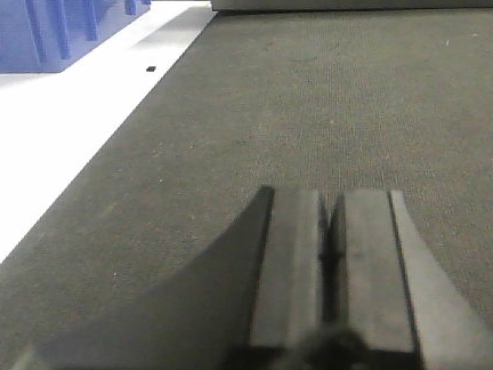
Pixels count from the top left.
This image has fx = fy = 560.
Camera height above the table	21.6 cm.
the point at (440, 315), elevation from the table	15.9 cm.
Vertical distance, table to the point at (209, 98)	0.0 cm.
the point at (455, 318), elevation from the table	15.9 cm.
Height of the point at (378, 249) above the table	15.9 cm.
